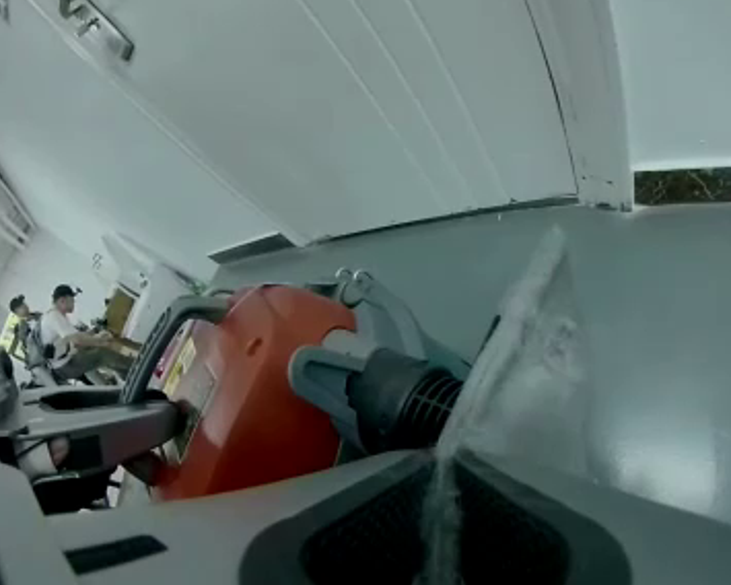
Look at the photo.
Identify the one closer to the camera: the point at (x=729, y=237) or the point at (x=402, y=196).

point at (x=729, y=237)

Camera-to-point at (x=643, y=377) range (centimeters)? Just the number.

33.7

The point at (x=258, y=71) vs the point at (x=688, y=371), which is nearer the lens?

point at (x=688, y=371)

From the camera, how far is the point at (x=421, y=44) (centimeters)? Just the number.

42.0

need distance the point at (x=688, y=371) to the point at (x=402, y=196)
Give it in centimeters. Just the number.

70.6

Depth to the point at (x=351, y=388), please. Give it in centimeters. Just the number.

16.6

